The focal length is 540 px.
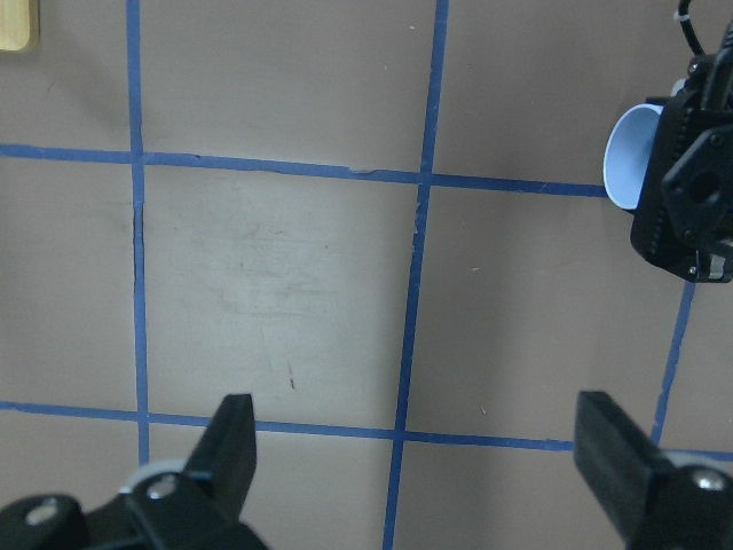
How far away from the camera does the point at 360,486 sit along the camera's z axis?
0.516 meters

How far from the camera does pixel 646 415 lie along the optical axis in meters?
0.497

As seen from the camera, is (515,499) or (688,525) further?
(515,499)

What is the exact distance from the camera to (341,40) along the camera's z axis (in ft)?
1.390

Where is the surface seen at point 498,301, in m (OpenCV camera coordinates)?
(0.108, 0.025, 0.473)

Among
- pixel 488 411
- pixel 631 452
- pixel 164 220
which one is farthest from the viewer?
pixel 488 411

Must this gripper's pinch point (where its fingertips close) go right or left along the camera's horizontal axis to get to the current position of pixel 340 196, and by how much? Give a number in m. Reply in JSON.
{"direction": "left", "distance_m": 0.041}

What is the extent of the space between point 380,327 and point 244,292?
0.124 m

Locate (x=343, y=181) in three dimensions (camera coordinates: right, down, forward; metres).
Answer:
(-0.028, -0.077, 0.449)

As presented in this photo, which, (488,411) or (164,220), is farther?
(488,411)

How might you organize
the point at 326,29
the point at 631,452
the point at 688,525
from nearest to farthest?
1. the point at 688,525
2. the point at 631,452
3. the point at 326,29

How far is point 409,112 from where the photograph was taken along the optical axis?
43.6cm

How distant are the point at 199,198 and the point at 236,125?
69 mm

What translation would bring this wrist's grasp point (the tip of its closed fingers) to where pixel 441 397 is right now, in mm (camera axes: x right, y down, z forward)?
(49, 76, 335)

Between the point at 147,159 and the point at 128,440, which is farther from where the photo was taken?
the point at 128,440

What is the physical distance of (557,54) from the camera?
16.75 inches

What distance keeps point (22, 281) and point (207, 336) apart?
16.8cm

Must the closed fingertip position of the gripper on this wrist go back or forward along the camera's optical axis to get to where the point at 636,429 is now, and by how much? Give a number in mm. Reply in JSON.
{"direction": "back", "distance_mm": 39}

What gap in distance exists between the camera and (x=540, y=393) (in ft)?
1.618

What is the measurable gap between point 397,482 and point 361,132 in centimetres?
32.8

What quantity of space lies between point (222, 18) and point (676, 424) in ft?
1.747

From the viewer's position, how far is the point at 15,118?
43.8 centimetres

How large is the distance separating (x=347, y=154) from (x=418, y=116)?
0.066 m

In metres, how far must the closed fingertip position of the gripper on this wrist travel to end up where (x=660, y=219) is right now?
0.184

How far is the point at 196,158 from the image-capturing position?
0.445 metres

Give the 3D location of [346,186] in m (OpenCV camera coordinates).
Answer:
(-0.025, -0.073, 0.450)

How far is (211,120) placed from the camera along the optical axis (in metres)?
0.438
